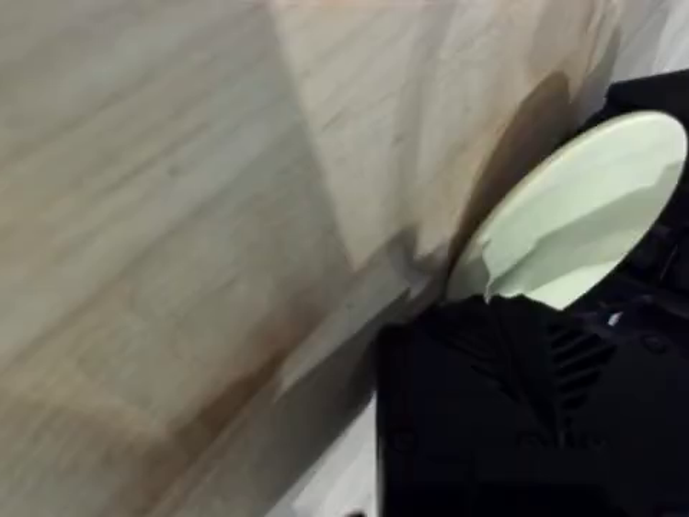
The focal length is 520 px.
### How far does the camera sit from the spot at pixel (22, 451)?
Approximately 0.067 m.

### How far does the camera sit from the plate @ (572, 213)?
Approximately 0.189 m.

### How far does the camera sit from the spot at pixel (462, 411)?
Approximately 0.134 m.

